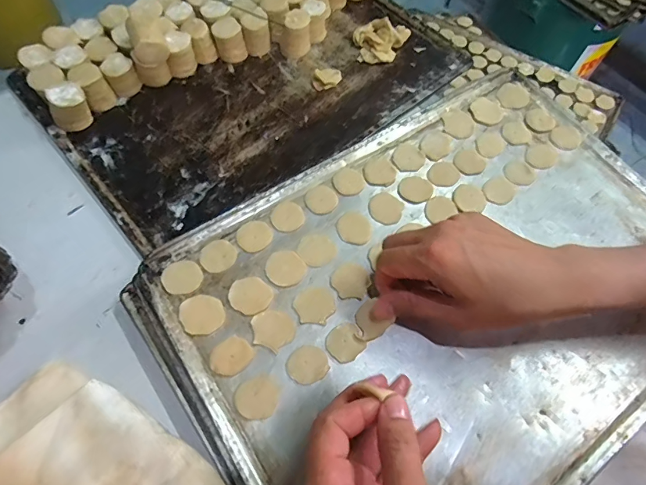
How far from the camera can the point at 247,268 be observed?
0.360 m

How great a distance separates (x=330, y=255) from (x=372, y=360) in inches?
3.85

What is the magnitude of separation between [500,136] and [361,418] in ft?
1.082

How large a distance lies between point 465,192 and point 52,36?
0.474 m

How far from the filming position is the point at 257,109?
1.604 ft

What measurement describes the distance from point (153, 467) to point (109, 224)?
0.755 feet

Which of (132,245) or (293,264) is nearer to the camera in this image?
(293,264)

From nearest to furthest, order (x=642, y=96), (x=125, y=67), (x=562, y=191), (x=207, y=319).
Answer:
1. (x=207, y=319)
2. (x=562, y=191)
3. (x=125, y=67)
4. (x=642, y=96)

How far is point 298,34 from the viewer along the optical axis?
507 mm

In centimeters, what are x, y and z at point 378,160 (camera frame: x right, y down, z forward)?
(5.7, -8.3, 41.2)

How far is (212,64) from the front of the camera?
0.517 metres

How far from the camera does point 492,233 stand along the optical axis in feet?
0.939

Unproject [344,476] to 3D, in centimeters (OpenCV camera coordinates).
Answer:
(1.2, 12.7, 22.4)

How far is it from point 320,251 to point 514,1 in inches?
44.12

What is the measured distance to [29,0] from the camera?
156.8cm

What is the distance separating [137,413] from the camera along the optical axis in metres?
0.309

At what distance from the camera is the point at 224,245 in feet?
1.209

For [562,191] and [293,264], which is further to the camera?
[562,191]

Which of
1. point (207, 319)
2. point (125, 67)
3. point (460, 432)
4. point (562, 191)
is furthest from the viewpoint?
point (125, 67)

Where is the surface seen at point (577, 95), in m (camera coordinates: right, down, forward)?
(0.473, -0.273, 0.732)

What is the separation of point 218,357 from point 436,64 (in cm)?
43.4

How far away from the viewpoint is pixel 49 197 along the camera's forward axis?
431 mm
